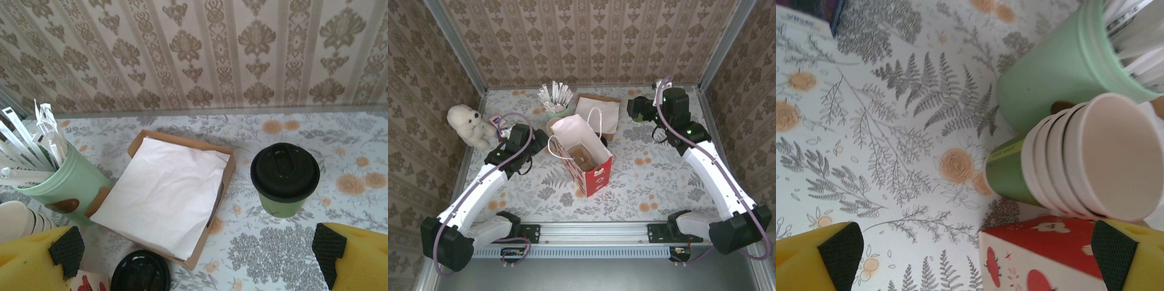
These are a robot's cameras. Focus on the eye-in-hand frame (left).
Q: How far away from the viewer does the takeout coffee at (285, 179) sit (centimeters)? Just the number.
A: 30.1
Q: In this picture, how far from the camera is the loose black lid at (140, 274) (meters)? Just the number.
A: 0.363
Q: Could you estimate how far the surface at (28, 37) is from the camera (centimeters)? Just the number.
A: 54.3
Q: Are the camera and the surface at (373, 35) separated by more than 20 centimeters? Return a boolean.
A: true
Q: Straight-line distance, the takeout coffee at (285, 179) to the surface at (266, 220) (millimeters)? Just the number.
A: 124
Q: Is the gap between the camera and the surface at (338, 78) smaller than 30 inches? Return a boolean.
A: true
